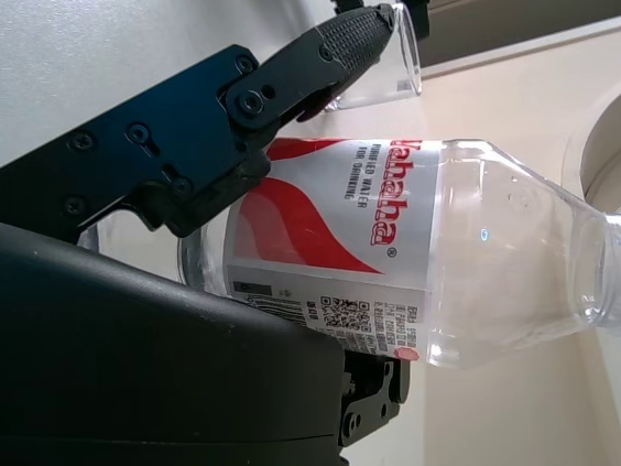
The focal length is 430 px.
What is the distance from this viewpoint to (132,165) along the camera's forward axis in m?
0.076

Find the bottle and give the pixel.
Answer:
(416, 263)

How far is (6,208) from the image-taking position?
0.067m

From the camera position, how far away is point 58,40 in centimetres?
14.5

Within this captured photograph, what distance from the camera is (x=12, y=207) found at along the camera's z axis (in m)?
0.067

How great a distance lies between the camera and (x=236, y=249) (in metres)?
0.104

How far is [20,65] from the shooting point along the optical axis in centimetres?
13.3
